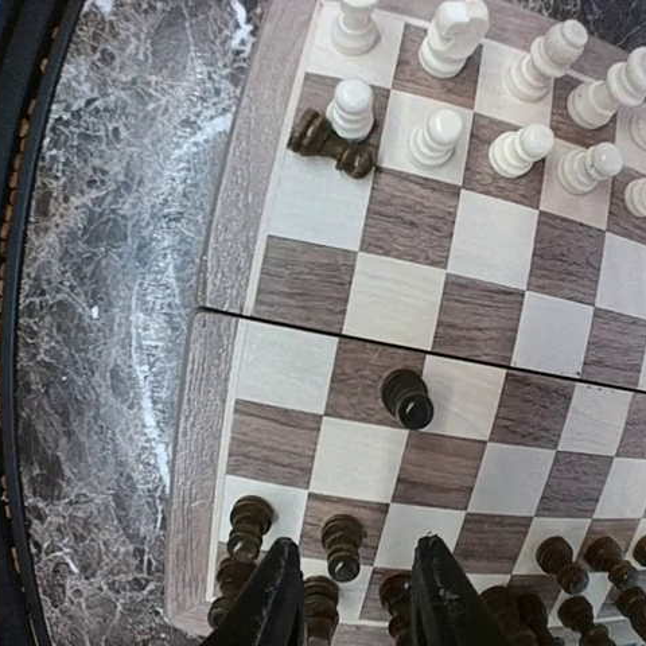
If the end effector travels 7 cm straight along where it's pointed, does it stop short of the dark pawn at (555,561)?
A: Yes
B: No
B: No
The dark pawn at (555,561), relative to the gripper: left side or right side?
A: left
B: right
B: right
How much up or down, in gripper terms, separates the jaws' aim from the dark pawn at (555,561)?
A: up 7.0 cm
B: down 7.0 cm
B: down 7.0 cm
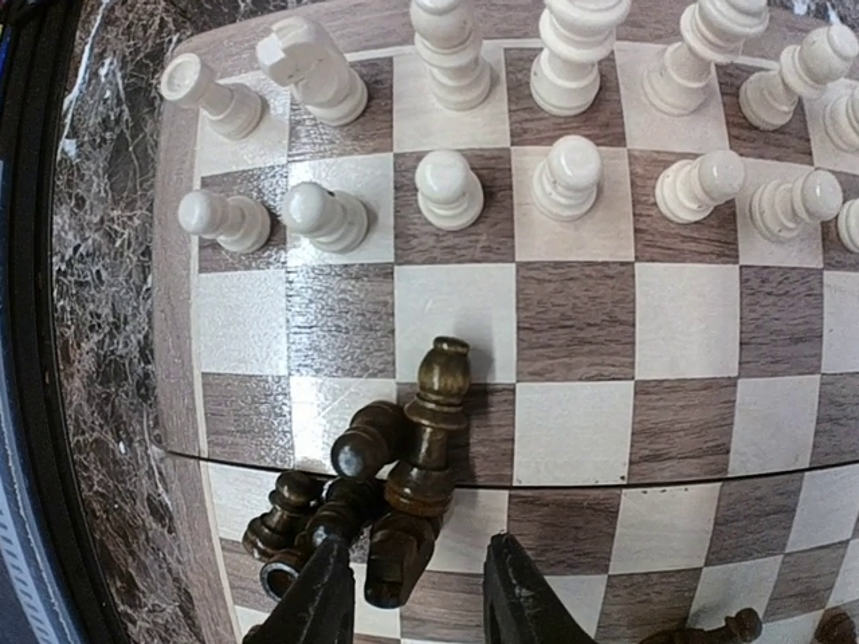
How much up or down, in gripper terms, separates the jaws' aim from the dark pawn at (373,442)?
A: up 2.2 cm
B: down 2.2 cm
A: up 2.2 cm
